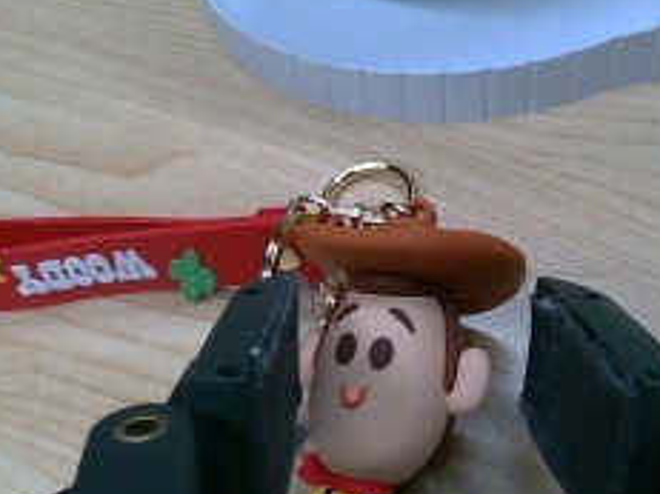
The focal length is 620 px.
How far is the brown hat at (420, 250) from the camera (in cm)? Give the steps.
Physical size ≈ 3.3 cm
Edges: (300, 225), (524, 273)
Apparent size = √((524 − 300)² + (273 − 225)²) = 229 px
Depth = focal length × physical size ÷ apparent size = 620 × 3.3 ÷ 229 = 8.9 cm
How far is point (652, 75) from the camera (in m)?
0.15
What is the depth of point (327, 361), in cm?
9.9
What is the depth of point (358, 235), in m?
0.10
